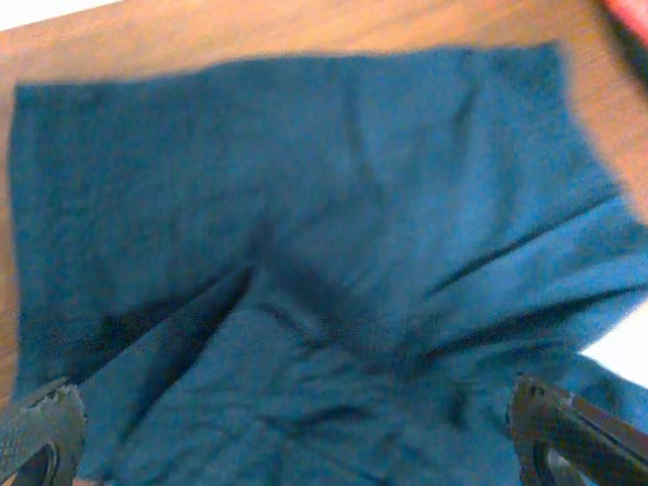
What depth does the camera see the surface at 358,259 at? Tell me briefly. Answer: 33.4 centimetres from the camera.
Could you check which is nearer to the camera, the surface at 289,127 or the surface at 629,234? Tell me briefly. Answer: That's the surface at 289,127.
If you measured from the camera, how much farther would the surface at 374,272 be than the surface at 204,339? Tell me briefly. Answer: Depth difference is 5.9 centimetres.
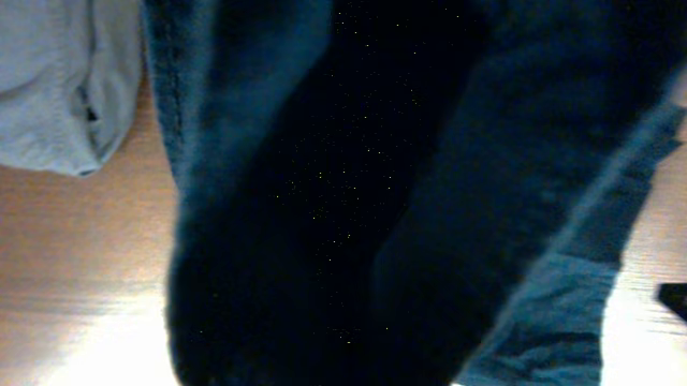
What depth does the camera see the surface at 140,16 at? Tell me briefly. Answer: 26.6 centimetres from the camera.
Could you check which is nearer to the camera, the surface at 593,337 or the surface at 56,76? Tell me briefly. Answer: That's the surface at 56,76.
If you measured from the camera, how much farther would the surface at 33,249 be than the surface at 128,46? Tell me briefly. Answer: Depth difference is 4.8 centimetres.
